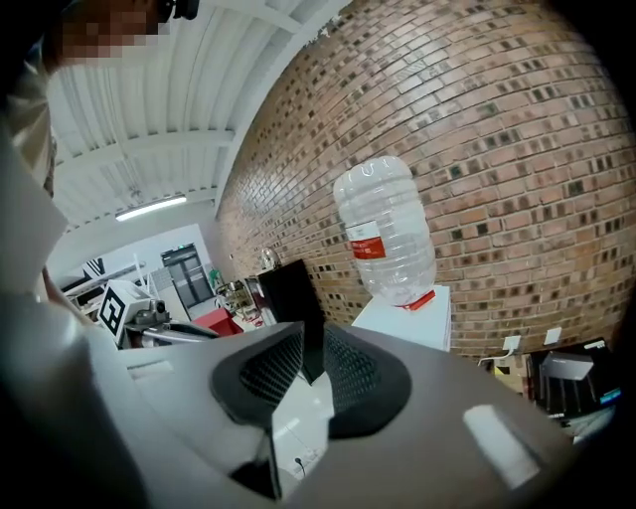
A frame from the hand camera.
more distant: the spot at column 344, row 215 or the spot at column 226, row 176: spot at column 226, row 176
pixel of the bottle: column 387, row 234
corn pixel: corn not found
